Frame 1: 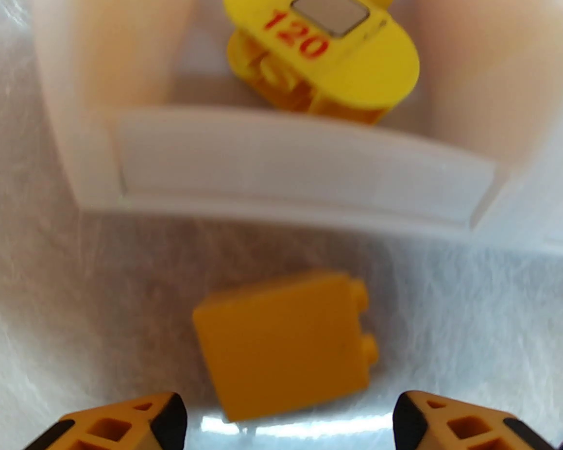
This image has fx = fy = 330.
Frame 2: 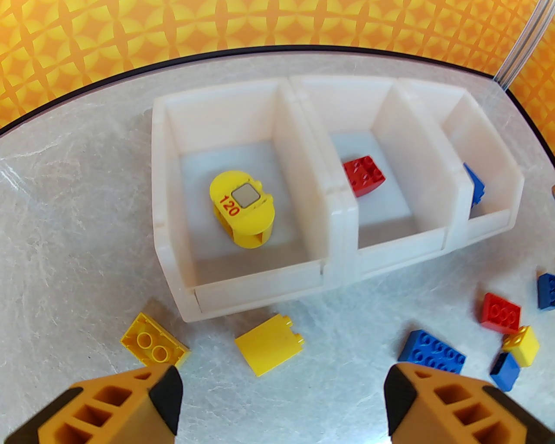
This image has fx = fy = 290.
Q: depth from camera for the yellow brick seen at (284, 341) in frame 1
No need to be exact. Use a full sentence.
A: The estimated depth of the yellow brick seen at (284, 341) in frame 1 from the camera is 7 cm.
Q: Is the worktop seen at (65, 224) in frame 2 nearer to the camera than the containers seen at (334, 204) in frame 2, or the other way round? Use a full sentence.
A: Between the containers seen at (334, 204) in frame 2 and the worktop seen at (65, 224) in frame 2, the one that comes first in depth is the containers.
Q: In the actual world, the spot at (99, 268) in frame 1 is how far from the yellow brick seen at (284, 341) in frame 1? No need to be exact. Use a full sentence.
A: The spot at (99, 268) in frame 1 and the yellow brick seen at (284, 341) in frame 1 are 7 cm apart.
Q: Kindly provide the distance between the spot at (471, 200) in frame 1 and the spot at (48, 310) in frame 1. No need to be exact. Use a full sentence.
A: The direct distance between the spot at (471, 200) in frame 1 and the spot at (48, 310) in frame 1 works out to 14 cm.
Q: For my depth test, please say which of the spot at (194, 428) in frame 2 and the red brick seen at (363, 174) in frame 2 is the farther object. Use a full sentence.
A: Of the spot at (194, 428) in frame 2 and the red brick seen at (363, 174) in frame 2, the one with the larger depth is the red brick seen at (363, 174) in frame 2.
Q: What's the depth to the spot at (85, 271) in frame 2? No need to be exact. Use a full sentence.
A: In camera coordinates, the spot at (85, 271) in frame 2 has a depth of 23 cm.
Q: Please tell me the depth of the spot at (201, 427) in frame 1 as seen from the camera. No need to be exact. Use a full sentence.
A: From where the picture was taken, the spot at (201, 427) in frame 1 is about 10 cm away.
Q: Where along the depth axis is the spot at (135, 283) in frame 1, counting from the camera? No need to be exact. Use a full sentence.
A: The distance between the lens and the spot at (135, 283) in frame 1 is 10 cm.
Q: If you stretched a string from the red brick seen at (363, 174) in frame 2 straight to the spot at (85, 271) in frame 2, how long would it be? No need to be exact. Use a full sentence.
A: Taking depth into account, the red brick seen at (363, 174) in frame 2 and the spot at (85, 271) in frame 2 are 28 cm apart.
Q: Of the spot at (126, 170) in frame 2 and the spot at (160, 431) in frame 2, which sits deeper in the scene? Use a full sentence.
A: Given the spot at (126, 170) in frame 2 and the spot at (160, 431) in frame 2, the farther one from the lens is the spot at (126, 170) in frame 2.
